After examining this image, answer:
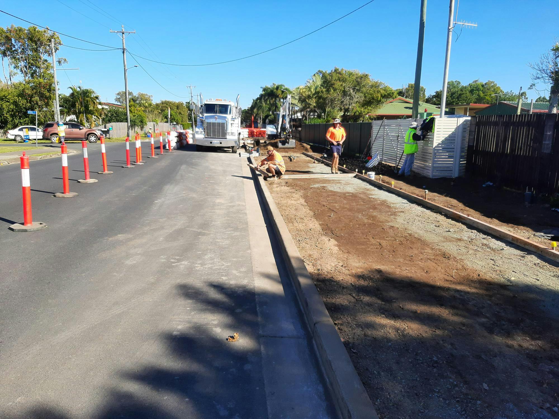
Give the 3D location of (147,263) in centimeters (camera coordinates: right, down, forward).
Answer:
(-172, 71, 550)

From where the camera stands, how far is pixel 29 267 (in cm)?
514

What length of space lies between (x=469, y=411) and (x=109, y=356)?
2.65 meters

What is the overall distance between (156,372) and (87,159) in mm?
9551

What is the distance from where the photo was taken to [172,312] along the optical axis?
4164mm

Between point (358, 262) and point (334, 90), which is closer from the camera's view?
point (358, 262)

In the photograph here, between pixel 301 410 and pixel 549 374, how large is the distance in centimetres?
185

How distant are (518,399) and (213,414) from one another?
2.04m

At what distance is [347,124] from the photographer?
23.6 m

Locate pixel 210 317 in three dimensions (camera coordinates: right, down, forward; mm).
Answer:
(-661, 1041, 4074)

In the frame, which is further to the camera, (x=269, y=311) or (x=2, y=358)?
(x=269, y=311)

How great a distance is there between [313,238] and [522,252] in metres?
3.00

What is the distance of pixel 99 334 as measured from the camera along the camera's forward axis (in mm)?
3666

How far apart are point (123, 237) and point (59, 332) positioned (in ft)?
10.1

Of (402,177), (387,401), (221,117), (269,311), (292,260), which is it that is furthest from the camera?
(221,117)

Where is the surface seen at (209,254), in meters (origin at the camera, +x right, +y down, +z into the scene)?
(-0.99, 0.64, 6.00)

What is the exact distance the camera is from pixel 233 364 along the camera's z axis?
330cm

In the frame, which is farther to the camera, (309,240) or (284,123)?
(284,123)

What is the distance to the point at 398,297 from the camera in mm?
4438

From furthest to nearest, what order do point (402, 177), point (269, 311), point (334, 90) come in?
point (334, 90) > point (402, 177) > point (269, 311)

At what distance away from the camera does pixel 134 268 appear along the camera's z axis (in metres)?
5.29

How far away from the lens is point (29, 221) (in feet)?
22.7

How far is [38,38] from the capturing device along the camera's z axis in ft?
152
